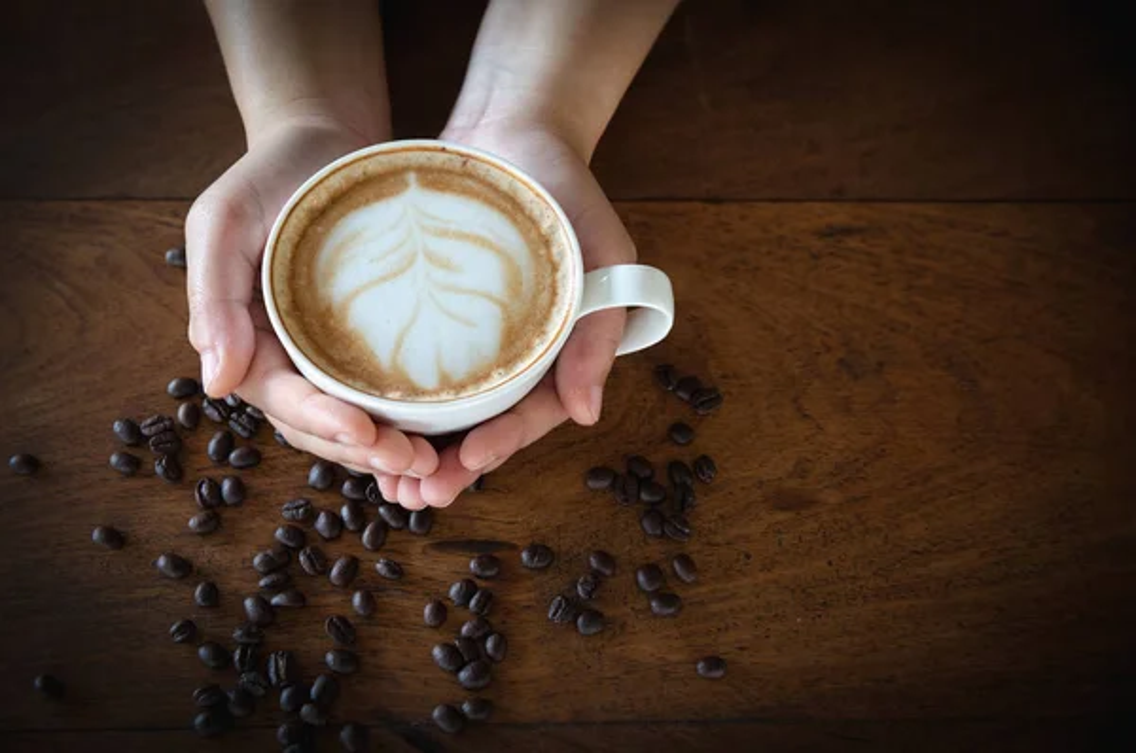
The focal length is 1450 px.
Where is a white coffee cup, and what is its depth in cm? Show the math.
Pixel: (512, 390)
Edges: (273, 326), (671, 303)
Size in the image = √((671 − 273)² + (326 − 303)²) = 399 px
Physical size ≈ 12.2 cm
Depth = focal length × physical size / size in the image = 1450 × 12.2 / 399 = 44.3 cm
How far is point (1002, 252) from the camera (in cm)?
59.8
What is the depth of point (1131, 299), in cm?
59.4
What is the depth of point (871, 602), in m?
0.547
